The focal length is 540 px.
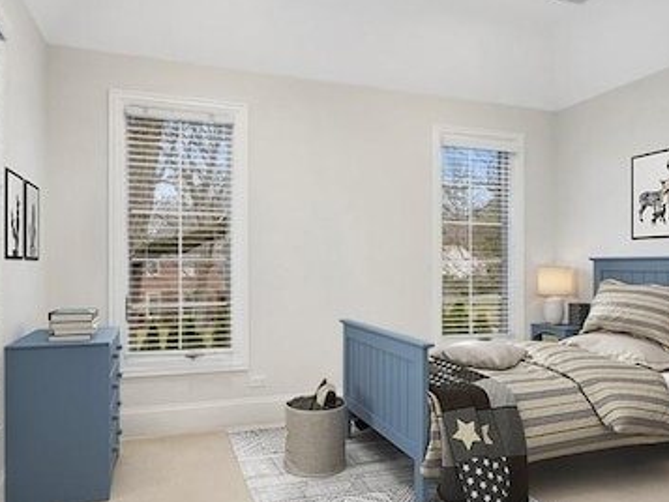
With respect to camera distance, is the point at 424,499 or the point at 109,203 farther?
the point at 109,203

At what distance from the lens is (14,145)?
9.37ft

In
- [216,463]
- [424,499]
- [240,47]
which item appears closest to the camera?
[424,499]

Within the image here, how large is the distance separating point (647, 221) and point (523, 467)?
2565 millimetres

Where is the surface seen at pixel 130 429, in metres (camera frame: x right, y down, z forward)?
(-1.44, 1.26, 3.71)

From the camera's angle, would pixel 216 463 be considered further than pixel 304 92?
No

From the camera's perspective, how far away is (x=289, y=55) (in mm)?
4058

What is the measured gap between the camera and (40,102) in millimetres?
3465

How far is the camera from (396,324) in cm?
446

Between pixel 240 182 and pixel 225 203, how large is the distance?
193 millimetres

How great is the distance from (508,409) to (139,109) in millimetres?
3132

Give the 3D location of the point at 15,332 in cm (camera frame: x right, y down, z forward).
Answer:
(-169, 44, 283)

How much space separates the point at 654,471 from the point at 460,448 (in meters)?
1.42

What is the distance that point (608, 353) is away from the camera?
3543 millimetres

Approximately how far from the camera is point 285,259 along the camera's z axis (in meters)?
4.16

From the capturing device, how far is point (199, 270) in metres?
3.98

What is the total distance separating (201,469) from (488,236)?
10.5 ft

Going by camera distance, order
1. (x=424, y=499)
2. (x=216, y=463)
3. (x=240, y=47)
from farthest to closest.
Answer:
(x=240, y=47), (x=216, y=463), (x=424, y=499)

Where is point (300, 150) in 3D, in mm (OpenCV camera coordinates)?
(-266, -779, 4228)

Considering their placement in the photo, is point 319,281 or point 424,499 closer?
point 424,499

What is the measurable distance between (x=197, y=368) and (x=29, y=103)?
2.02 meters

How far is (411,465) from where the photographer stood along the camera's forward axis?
3.12m

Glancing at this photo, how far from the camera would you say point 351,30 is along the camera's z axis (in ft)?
13.2
